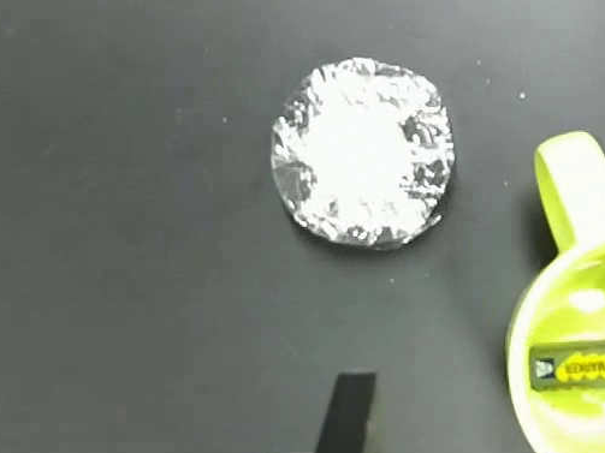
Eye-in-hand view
The image puts the spot at (x=569, y=152) at a depth of 271 millimetres.
From the lens, the spot at (x=23, y=400) is about 383 millimetres away.
The camera sees the spot at (x=409, y=96) at a depth of 337 millimetres.
